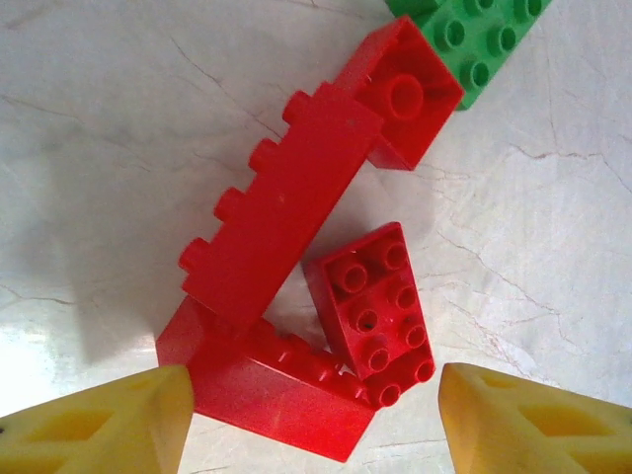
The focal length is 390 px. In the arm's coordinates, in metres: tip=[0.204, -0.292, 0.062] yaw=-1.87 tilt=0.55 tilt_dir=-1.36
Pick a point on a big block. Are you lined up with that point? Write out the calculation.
Big block: pixel (268, 379)
Spot straight below the gripper: (281, 351)
Gap right in the picture ≈ -0.006 m
Gap up in the picture ≈ -0.006 m
Picture right, in the arm's axes = (cos(yaw), sin(yaw)) = (cos(-1.87), sin(-1.87)) = (-0.295, -0.956)
Picture up, in the arm's axes = (-sin(yaw), cos(yaw)) = (0.956, -0.295)
Move = gap right * picture right + gap up * picture up = -0.006 * (-0.295, -0.956) + (-0.006) * (0.956, -0.295) = (-0.004, 0.008) m
Target = tip + move = (0.204, -0.292) + (-0.004, 0.008) = (0.200, -0.284) m
Length of the move = sqrt((-0.004)^2 + 0.008^2) = 0.009 m
Lined up (within 0.02 m)? 0.009 < 0.02, so yes
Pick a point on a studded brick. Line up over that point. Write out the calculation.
Studded brick: pixel (375, 311)
Spot straight below the gripper: (281, 351)
Gap right in the picture ≈ 0.036 m
Gap up in the picture ≈ 0.004 m
Picture right, in the arm's axes = (cos(yaw), sin(yaw)) = (cos(-1.87), sin(-1.87)) = (-0.295, -0.956)
Picture up, in the arm's axes = (-sin(yaw), cos(yaw)) = (0.956, -0.295)
Move = gap right * picture right + gap up * picture up = 0.036 * (-0.295, -0.956) + 0.004 * (0.956, -0.295) = (-0.007, -0.036) m
Target = tip + move = (0.204, -0.292) + (-0.007, -0.036) = (0.197, -0.328) m
Length of the move = sqrt((-0.007)^2 + (-0.036)^2) = 0.037 m
Already lined up (within 0.02 m)? 0.037 >= 0.02, so no
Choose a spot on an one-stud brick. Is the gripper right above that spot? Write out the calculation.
One-stud brick: pixel (405, 94)
Spot straight below the gripper: (281, 351)
Gap right in the picture ≈ 0.041 m
Gap up in the picture ≈ 0.072 m
Picture right, in the arm's axes = (cos(yaw), sin(yaw)) = (cos(-1.87), sin(-1.87)) = (-0.295, -0.956)
Picture up, in the arm's axes = (-sin(yaw), cos(yaw)) = (0.956, -0.295)
Move = gap right * picture right + gap up * picture up = 0.041 * (-0.295, -0.956) + 0.072 * (0.956, -0.295) = (0.057, -0.060) m
Target = tip + move = (0.204, -0.292) + (0.057, -0.060) = (0.261, -0.352) m
Length of the move = sqrt(0.057^2 + (-0.060)^2) = 0.083 m
Lined up (within 0.02 m)? 0.083 >= 0.02, so no
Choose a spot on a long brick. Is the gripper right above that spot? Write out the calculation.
Long brick: pixel (277, 211)
Spot straight below the gripper: (281, 351)
Gap right in the picture ≈ -0.002 m
Gap up in the picture ≈ 0.040 m
Picture right, in the arm's axes = (cos(yaw), sin(yaw)) = (cos(-1.87), sin(-1.87)) = (-0.295, -0.956)
Picture up, in the arm's axes = (-sin(yaw), cos(yaw)) = (0.956, -0.295)
Move = gap right * picture right + gap up * picture up = -0.002 * (-0.295, -0.956) + 0.040 * (0.956, -0.295) = (0.039, -0.010) m
Target = tip + move = (0.204, -0.292) + (0.039, -0.010) = (0.243, -0.302) m
Length of the move = sqrt(0.039^2 + (-0.010)^2) = 0.040 m
Lined up (within 0.02 m)? 0.040 >= 0.02, so no
